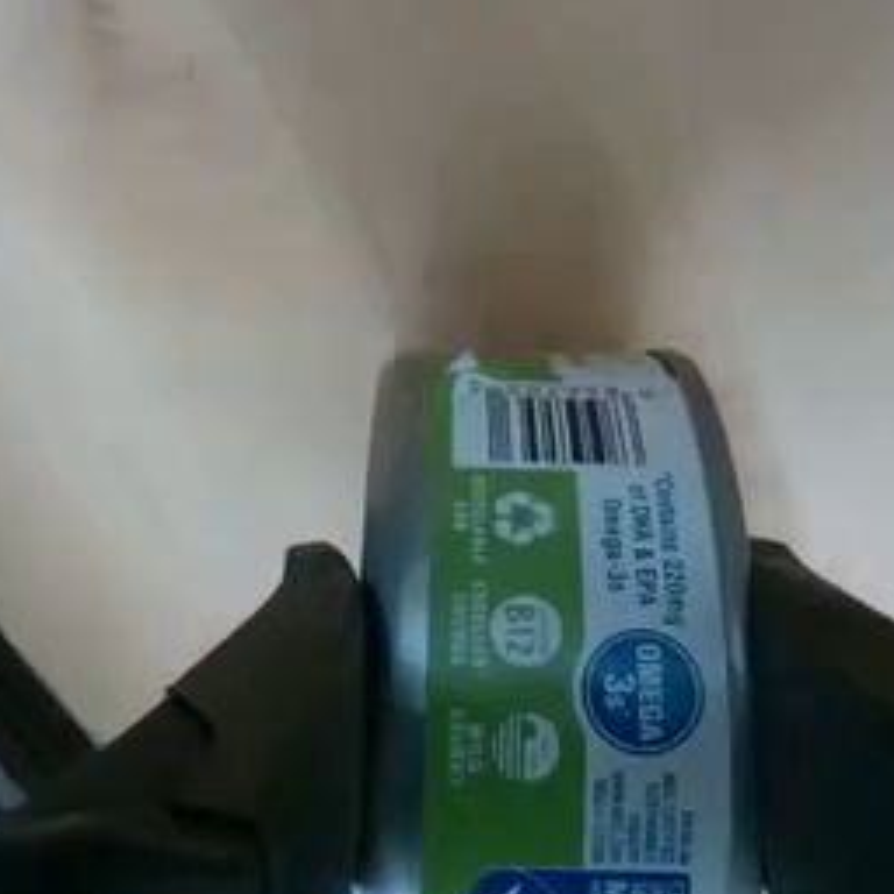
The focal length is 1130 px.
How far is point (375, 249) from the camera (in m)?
0.156
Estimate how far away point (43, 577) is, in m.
0.199
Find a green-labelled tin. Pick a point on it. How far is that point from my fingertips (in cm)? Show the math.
Where the fingertips would meet: pixel (539, 611), depth ≈ 11.0 cm
Green-labelled tin: pixel (557, 885), depth ≈ 8.6 cm
Ahead = object depth − fingertip depth = 8.6 − 11.0 = -2.4 cm
Right of the fingertips ≈ -0.1 cm
Down from the fingertips ≈ 1.7 cm
Distance = √(ahead² + right² + down²) = √((-2.4)² + (-0.1)² + 1.7²) = 2.9 cm
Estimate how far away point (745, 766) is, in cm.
8.8
